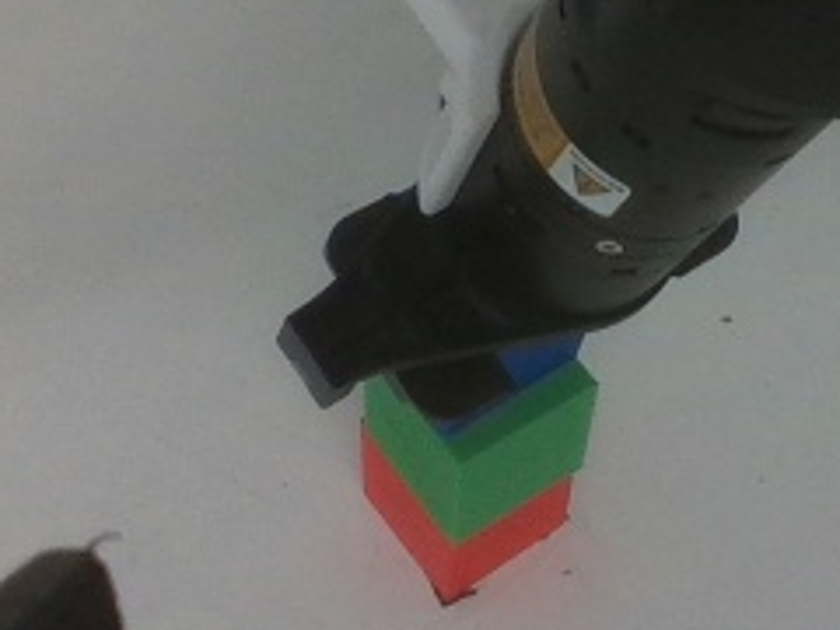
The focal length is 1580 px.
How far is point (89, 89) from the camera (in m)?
0.650
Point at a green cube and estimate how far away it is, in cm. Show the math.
Location: (474, 474)
Endpoints: (393, 462), (582, 445)
Apparent size = √((582 − 393)² + (462 − 445)²) = 190 px
Actual size ≈ 5.8 cm
Depth = focal length × actual size / apparent size = 1580 × 5.8 / 190 = 48.2 cm
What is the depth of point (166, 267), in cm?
59.9
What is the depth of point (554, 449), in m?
0.482
